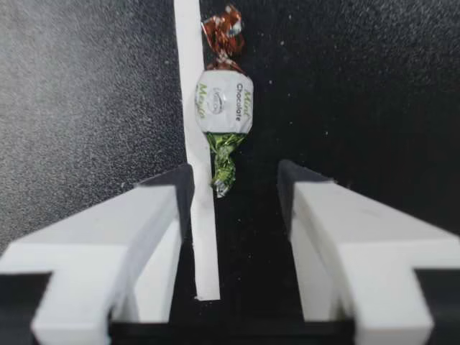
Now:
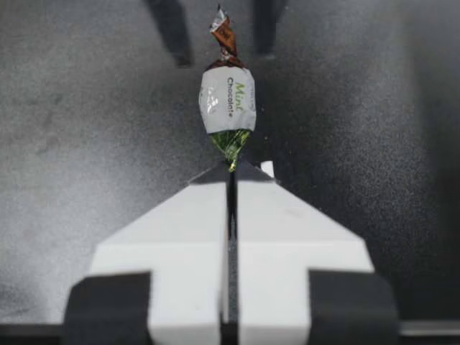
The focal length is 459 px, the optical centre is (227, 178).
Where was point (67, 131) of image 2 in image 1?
out of view
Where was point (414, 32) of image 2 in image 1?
out of view
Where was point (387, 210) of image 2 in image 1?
[433, 52]
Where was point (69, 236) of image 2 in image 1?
out of view
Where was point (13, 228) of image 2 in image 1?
out of view
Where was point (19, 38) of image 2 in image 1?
out of view
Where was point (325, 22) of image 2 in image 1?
out of view
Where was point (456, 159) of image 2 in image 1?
out of view
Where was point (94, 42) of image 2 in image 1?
out of view
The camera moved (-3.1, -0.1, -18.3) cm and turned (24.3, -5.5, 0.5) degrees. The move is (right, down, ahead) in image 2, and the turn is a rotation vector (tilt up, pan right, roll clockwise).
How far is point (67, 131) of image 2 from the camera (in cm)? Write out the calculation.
Same point in image 1: out of view, so can't triangulate
Depth by eye: about 40.2 cm
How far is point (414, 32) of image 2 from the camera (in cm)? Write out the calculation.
Same point in image 1: out of view, so can't triangulate
Depth by eye: about 39.0 cm
